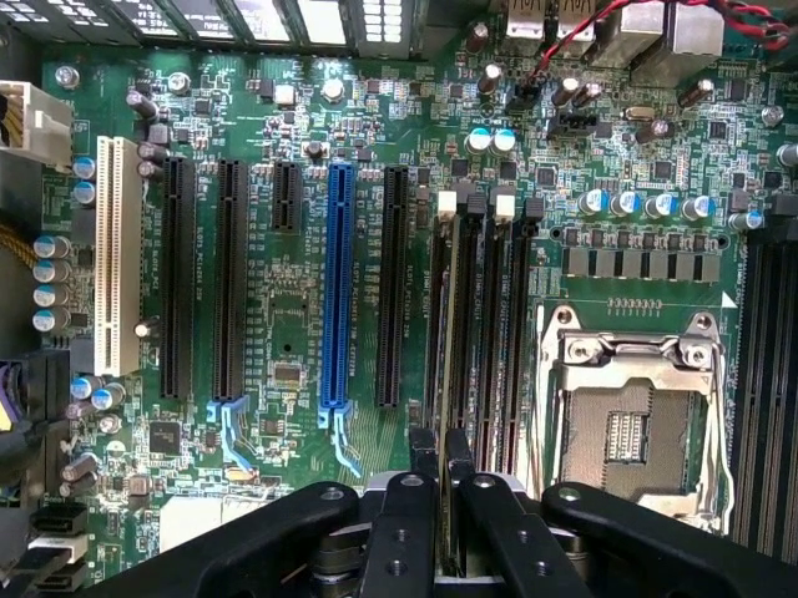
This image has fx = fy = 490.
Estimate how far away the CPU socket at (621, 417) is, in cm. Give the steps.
Actual size: about 7.6 cm
Endpoints: (531, 414), (724, 422)
Size in the image = sqrt((724 - 531)^2 + (422 - 414)^2) = 193 px
Distance = focal length * actual size / size in the image = 490 * 7.6 / 193 = 19.3 cm
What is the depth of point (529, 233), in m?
0.179
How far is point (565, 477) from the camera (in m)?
0.192
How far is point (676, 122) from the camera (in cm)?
18.9
